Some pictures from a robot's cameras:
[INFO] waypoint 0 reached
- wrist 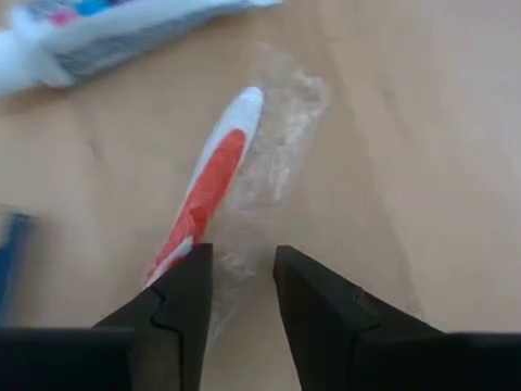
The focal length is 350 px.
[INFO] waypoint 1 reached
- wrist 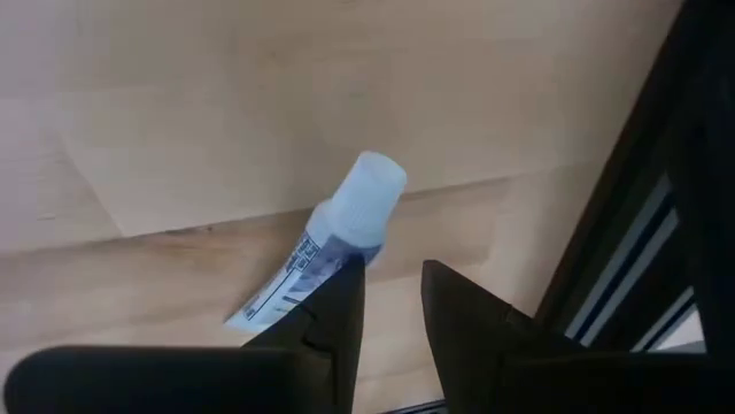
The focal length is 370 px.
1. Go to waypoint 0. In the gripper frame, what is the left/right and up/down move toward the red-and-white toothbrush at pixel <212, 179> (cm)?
Translate 1.3 centimeters left and 2.3 centimeters up.
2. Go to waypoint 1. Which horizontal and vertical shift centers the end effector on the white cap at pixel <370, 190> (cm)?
0.9 centimeters left and 2.2 centimeters up.
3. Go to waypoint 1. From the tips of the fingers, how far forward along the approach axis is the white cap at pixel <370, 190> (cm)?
Roughly 1.0 centimeters.
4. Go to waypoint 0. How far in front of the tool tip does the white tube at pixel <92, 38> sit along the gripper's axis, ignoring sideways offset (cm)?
It's 1.6 centimeters.
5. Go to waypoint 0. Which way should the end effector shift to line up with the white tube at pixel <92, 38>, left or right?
Looks like left.
